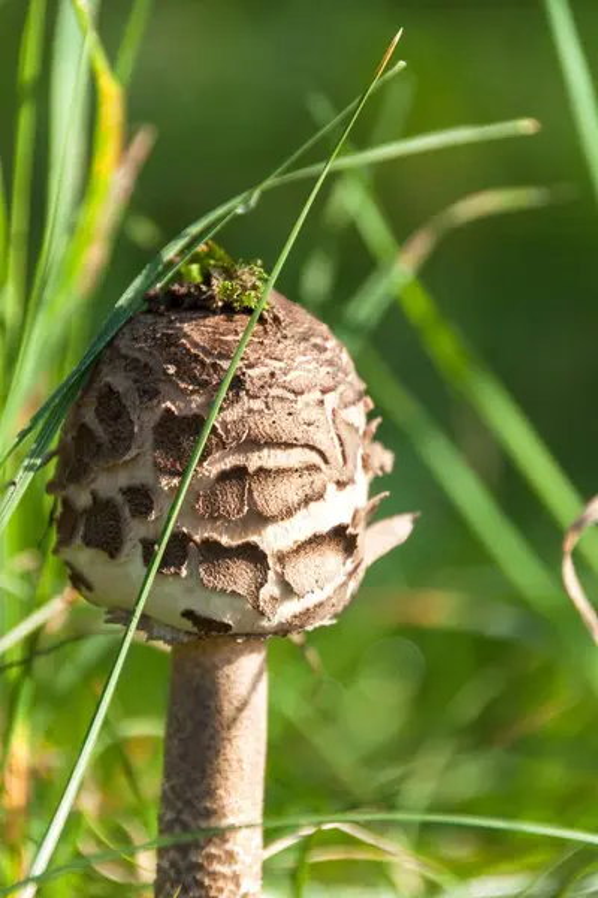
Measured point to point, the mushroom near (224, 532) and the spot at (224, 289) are 4.2 cm apart.
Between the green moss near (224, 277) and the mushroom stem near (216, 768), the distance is 8.4 cm.
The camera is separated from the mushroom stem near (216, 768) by 36.4 cm.
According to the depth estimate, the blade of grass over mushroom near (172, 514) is 32.2 cm from the camera.
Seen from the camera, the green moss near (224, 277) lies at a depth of 35.4 cm.
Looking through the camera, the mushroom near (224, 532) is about 33.3 cm away.
